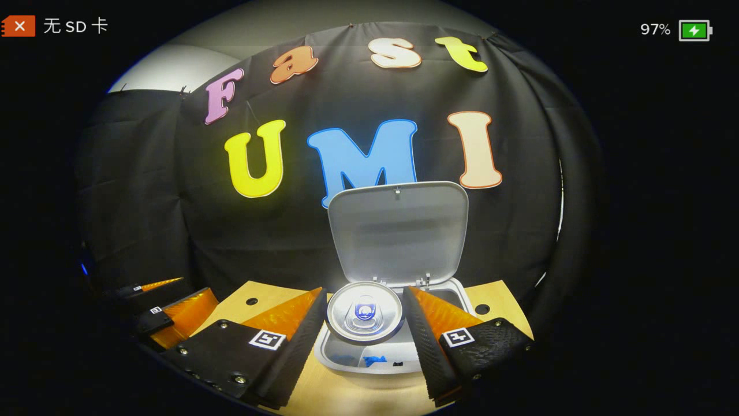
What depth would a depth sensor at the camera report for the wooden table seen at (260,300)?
53.3 cm
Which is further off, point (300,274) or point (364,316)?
point (300,274)
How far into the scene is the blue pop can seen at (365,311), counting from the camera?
10.8 cm
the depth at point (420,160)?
51.9 cm
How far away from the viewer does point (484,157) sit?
48.8 cm
